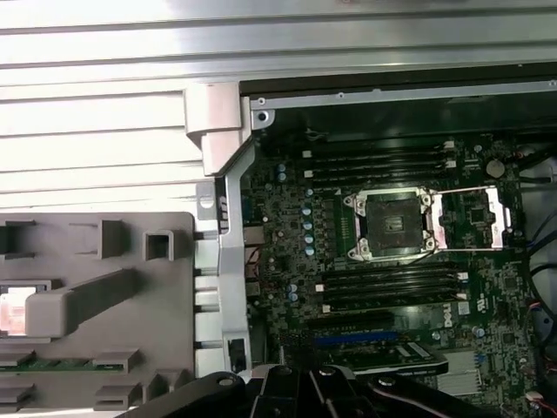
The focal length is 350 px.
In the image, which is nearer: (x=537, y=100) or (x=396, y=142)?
(x=537, y=100)

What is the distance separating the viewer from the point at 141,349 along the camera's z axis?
14.51 inches

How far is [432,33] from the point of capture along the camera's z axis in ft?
1.28

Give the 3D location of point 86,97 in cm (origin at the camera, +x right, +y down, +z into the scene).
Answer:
(-21.2, -12.9, 38.2)

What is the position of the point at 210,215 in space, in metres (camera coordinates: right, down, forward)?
(-0.043, 0.002, 0.226)

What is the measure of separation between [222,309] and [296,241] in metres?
0.16

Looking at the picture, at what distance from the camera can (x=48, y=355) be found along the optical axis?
36.5 cm

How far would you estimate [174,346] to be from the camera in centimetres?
37.0

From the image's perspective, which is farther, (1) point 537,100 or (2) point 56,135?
(2) point 56,135

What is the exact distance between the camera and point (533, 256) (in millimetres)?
380

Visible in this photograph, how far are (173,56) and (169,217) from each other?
7.11 inches

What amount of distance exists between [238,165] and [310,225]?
0.484 ft

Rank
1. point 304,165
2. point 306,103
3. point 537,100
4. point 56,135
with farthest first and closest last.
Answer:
point 56,135
point 304,165
point 537,100
point 306,103

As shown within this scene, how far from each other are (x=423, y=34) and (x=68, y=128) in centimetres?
41.4

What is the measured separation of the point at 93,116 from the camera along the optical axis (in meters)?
0.38

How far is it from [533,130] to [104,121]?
1.557ft

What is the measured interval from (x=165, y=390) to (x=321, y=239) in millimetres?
218

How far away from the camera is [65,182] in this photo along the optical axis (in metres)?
0.38

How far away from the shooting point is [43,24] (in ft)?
1.25

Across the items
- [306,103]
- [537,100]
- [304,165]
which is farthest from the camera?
[304,165]

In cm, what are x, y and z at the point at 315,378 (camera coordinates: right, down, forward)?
(1.3, 5.4, 11.1)

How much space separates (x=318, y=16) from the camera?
389mm
